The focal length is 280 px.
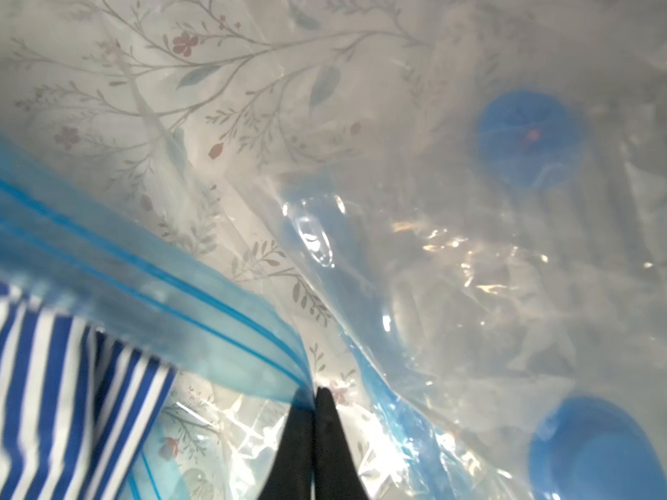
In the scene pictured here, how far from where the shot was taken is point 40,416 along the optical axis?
0.11 m

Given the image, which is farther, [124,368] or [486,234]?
[486,234]

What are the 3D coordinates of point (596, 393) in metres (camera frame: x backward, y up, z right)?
(-0.161, -0.073, 0.142)

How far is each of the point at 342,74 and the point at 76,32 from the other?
17.4 centimetres

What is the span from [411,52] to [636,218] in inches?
6.33

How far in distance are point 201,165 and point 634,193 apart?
10.11 inches

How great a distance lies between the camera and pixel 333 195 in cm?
16.7

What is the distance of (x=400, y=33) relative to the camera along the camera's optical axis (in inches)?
7.08

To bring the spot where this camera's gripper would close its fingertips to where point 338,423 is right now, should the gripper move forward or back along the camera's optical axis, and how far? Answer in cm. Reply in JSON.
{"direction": "back", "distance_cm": 2.1}

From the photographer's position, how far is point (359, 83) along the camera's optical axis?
0.575ft

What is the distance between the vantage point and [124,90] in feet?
0.55

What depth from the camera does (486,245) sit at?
0.17 m

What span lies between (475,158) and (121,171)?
21.5 cm

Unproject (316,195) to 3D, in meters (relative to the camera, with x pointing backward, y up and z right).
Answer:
(-0.167, 0.030, -0.011)

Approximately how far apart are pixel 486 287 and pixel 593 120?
118 millimetres

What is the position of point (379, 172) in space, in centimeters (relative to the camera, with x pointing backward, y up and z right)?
(-17.0, 4.4, 2.7)

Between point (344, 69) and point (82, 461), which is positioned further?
point (344, 69)

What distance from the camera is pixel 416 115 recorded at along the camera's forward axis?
0.573 feet

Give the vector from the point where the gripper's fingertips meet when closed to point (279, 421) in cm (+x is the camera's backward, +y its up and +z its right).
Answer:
(-5.1, -3.4, -2.4)

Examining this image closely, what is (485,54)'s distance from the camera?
0.592 ft

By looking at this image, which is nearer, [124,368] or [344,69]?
[124,368]

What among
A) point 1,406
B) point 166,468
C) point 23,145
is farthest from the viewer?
point 23,145

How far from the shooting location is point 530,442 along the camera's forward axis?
15.8cm

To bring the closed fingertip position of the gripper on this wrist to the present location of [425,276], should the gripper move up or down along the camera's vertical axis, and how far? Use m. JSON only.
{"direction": "up", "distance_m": 0.035}

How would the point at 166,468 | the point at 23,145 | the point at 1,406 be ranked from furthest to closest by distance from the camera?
the point at 23,145 → the point at 166,468 → the point at 1,406

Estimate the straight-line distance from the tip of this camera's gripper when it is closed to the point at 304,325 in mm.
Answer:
65

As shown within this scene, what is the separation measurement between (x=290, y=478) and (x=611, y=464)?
0.19 metres
